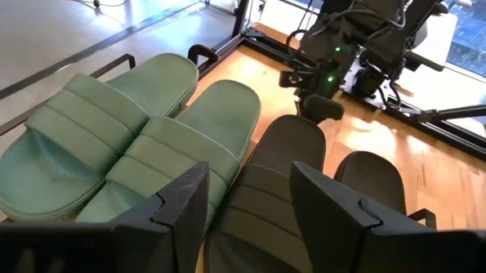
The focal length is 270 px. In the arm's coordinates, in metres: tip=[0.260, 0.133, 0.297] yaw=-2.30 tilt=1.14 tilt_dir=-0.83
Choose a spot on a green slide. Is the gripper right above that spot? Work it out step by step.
Green slide: at (86, 126)
Spot straight below the gripper: (209, 264)
Gap right in the image ≈ -0.108 m
Gap up in the image ≈ 0.085 m
Image right, in the arm's axes = (cos(yaw), sin(yaw)) = (cos(-2.30), sin(-2.30)) = (-0.666, -0.746)
Image up, in the arm's axes = (-sin(yaw), cos(yaw)) = (0.746, -0.666)
Move = gap right * image right + gap up * image up = -0.108 * (-0.666, -0.746) + 0.085 * (0.746, -0.666) = (0.135, 0.024) m
Target = tip + move = (0.260, 0.133) + (0.135, 0.024) = (0.395, 0.157) m
Length of the move = sqrt(0.135^2 + 0.024^2) = 0.137 m
Lined up (within 0.02 m)? 0.137 >= 0.02, so no
